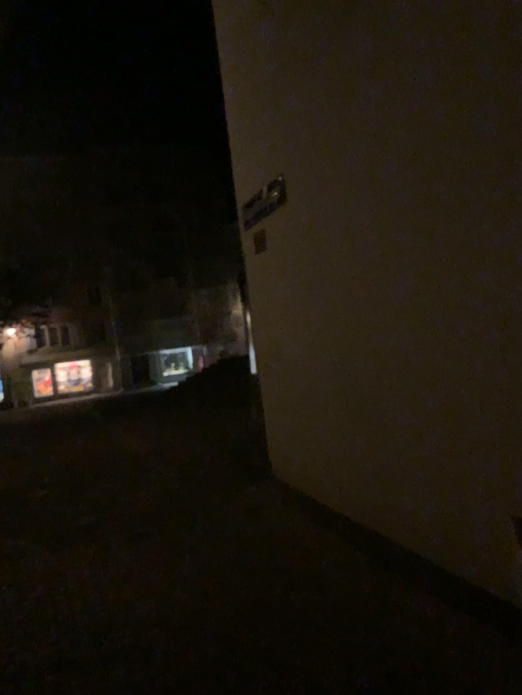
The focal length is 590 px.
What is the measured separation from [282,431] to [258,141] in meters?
2.32

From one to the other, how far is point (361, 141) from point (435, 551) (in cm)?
220

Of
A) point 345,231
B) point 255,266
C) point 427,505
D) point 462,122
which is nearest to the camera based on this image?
point 462,122

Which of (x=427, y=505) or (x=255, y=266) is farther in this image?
(x=255, y=266)

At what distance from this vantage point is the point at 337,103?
3.37 m

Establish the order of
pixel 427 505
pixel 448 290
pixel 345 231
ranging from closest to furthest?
pixel 448 290 → pixel 427 505 → pixel 345 231

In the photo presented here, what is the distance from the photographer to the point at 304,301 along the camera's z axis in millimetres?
4121

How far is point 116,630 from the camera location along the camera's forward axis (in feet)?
10.4

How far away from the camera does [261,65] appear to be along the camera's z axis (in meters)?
4.31

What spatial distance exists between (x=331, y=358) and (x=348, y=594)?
142 centimetres

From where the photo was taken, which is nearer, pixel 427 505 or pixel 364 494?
pixel 427 505

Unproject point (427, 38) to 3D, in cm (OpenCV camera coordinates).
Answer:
(75, -135, 262)

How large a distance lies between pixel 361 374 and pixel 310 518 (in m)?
1.42

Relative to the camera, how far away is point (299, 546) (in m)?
3.89

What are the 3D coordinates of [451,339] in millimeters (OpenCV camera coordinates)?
(890, -3, 2727)

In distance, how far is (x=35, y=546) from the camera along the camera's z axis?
15.4ft

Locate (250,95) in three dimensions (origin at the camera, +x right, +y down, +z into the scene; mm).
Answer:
(-76, -1931, 4621)

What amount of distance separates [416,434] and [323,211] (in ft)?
4.93

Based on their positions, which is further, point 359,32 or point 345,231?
point 345,231

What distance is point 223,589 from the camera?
3.42 meters

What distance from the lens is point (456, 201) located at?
257 centimetres

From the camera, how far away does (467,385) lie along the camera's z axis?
2654mm

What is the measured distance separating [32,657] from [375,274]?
8.81 feet
